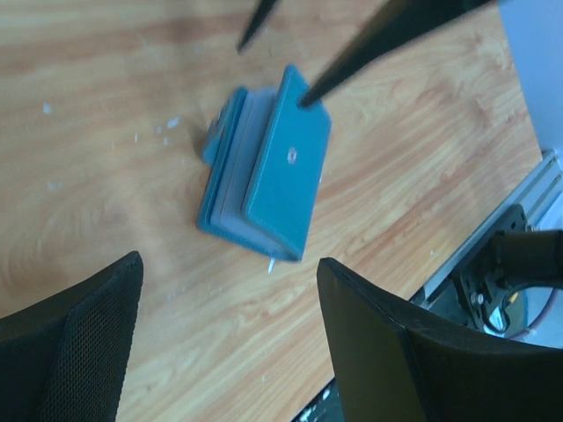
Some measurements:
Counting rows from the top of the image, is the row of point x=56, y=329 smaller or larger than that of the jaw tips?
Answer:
Larger.
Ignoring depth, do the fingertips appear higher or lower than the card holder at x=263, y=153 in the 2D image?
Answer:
Lower.
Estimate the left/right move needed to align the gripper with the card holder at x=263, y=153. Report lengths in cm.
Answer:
Right 1.6 cm.
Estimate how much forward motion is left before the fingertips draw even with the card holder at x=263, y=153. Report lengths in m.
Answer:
0.080 m.
